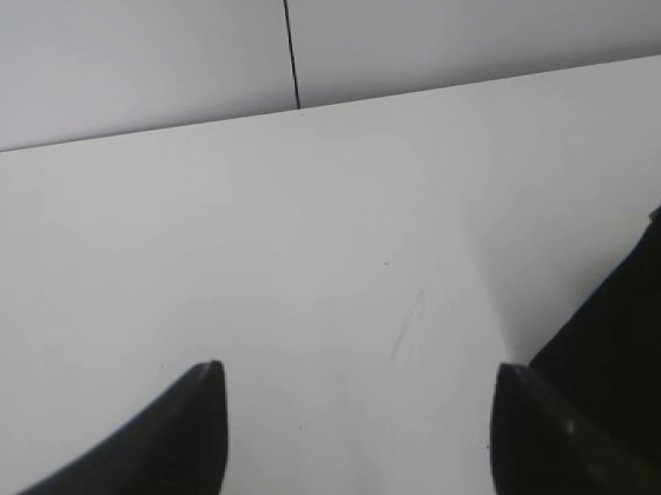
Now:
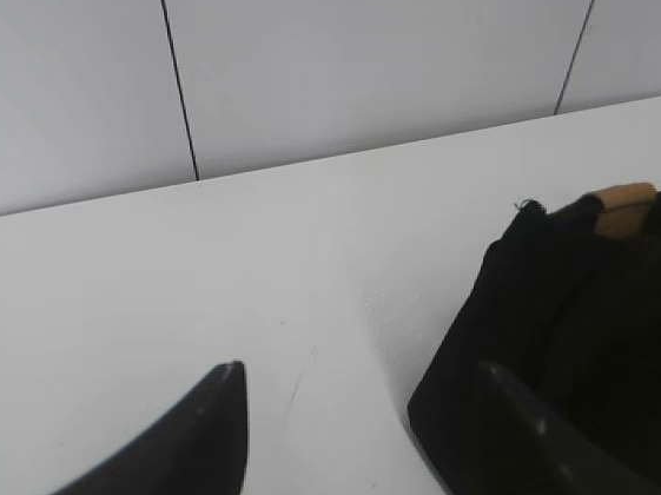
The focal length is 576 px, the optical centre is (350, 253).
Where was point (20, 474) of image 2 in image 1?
[118, 406]
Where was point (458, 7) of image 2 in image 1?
out of view
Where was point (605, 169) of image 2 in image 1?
out of view
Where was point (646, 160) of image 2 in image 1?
out of view
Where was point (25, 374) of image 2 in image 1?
[124, 305]
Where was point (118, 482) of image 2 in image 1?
on the gripper
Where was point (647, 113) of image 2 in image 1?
out of view
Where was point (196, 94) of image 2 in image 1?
[301, 20]
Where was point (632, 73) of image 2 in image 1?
out of view
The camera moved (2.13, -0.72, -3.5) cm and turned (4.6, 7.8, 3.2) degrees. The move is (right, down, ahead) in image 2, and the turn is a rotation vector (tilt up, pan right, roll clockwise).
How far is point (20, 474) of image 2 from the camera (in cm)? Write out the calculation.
Match in image 1: (118, 406)
Lens distortion: small
With the camera's turn undone = (118, 406) rotated by (-4.6, -7.8, -3.2) degrees = (24, 486)
Shift in y = 486 - 474 = 12 px
Pixels from centre = 486 - 253 = 233 px
Depth = (focal length · move down - pixels from centre · move ahead) / shift = (576 · (-0.72) - 233 · (-3.5)) / 12 = (-414.72 - (-815.5)) / 12 = 400.78 / 12 = 33.4 cm
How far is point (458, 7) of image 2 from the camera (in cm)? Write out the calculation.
Match in image 1: out of view, so can't triangulate
Estimated depth ≈ 51.7 cm
